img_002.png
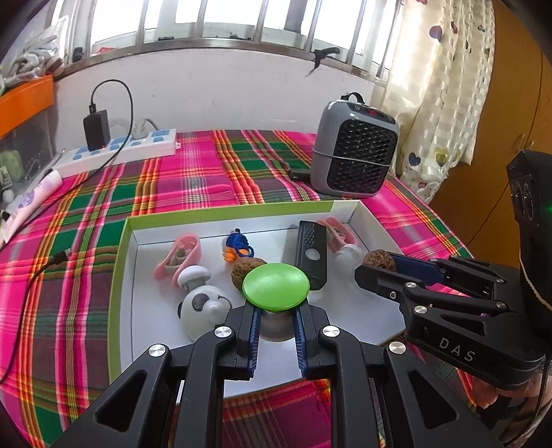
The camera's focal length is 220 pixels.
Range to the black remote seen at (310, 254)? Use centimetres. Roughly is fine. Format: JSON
{"estimate_cm": 18}
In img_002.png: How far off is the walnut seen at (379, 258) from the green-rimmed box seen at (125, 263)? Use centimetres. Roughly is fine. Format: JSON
{"estimate_cm": 20}
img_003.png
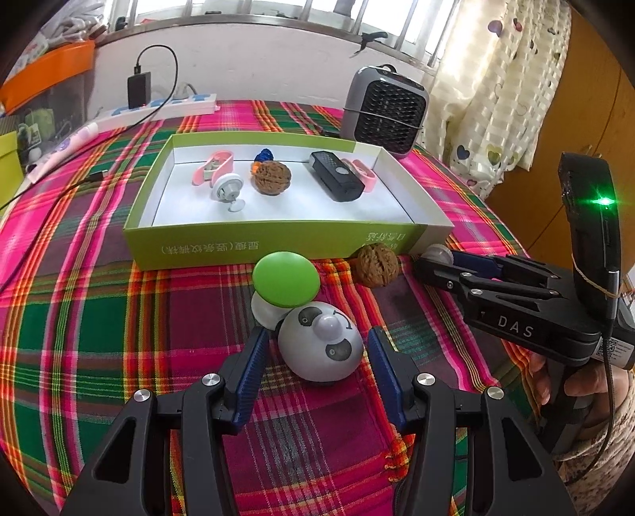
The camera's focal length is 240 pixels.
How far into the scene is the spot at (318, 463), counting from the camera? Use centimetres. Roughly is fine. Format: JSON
{"estimate_cm": 9}
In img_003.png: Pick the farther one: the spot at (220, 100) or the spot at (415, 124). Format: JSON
{"estimate": "spot at (220, 100)"}
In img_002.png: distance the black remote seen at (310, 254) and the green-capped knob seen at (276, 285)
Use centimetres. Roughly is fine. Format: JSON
{"estimate_cm": 8}
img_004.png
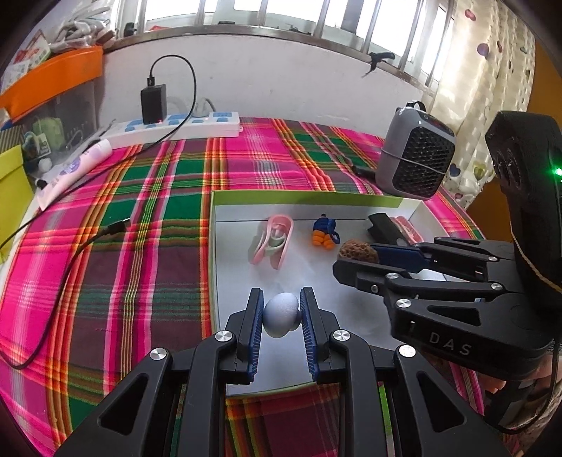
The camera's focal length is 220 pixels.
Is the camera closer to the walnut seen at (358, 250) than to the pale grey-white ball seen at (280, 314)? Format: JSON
{"estimate": false}
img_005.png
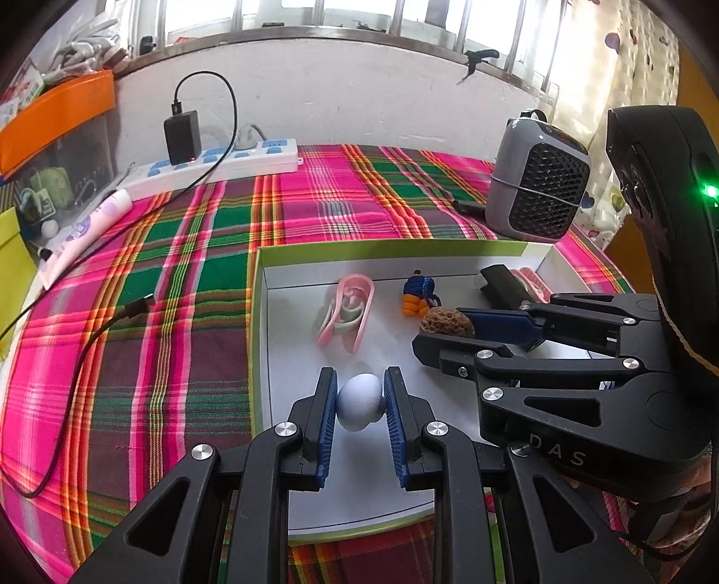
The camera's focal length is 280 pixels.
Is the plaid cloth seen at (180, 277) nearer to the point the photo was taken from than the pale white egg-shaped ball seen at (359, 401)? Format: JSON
{"estimate": false}
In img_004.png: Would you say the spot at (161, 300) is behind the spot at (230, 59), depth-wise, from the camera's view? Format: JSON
{"estimate": false}
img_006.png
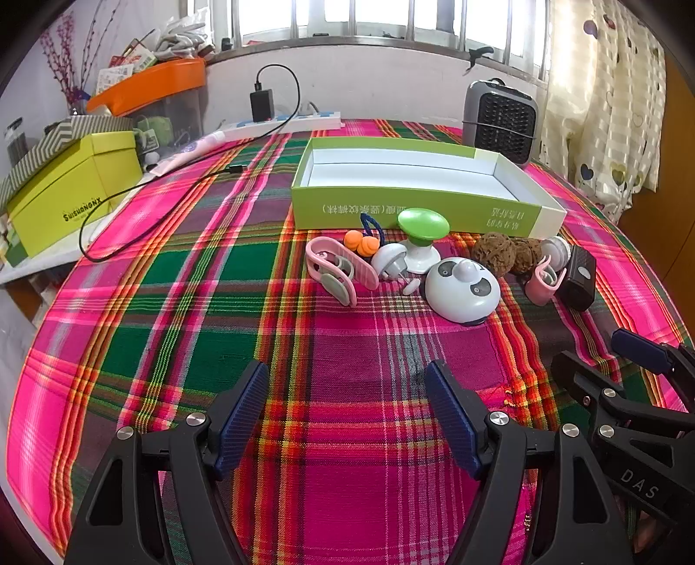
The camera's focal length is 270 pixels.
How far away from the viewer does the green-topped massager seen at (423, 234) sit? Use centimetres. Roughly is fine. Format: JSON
{"estimate_cm": 15}
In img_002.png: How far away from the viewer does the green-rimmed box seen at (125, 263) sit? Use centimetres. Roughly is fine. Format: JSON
{"estimate_cm": 14}
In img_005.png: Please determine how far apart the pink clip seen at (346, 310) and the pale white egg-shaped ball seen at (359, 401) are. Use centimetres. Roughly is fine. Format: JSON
{"estimate_cm": 6}
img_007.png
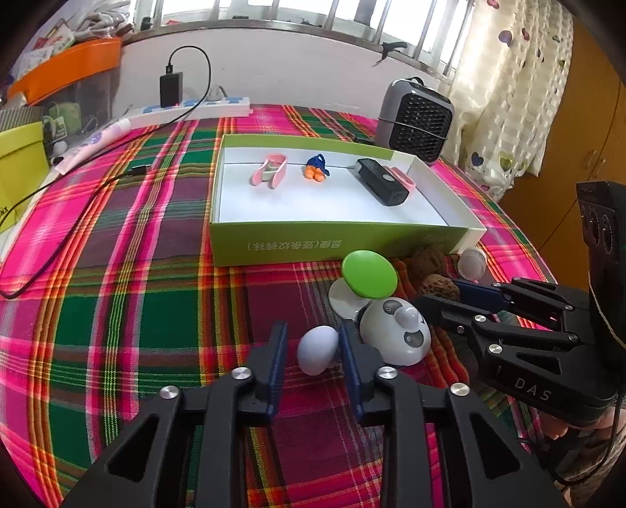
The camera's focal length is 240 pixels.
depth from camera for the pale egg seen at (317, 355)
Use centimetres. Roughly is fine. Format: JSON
{"estimate_cm": 10}
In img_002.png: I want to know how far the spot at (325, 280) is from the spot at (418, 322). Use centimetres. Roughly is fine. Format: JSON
{"estimate_cm": 9}
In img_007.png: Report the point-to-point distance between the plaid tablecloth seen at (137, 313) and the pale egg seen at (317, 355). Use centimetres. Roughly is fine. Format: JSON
{"estimate_cm": 11}
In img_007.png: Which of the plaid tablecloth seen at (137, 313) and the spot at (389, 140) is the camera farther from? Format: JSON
{"estimate": "spot at (389, 140)"}
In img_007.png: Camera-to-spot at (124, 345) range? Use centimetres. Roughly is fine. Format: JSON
{"estimate_cm": 10}
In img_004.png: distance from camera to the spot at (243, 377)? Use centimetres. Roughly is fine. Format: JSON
{"estimate_cm": 6}
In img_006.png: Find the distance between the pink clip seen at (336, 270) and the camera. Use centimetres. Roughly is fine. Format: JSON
{"estimate_cm": 14}
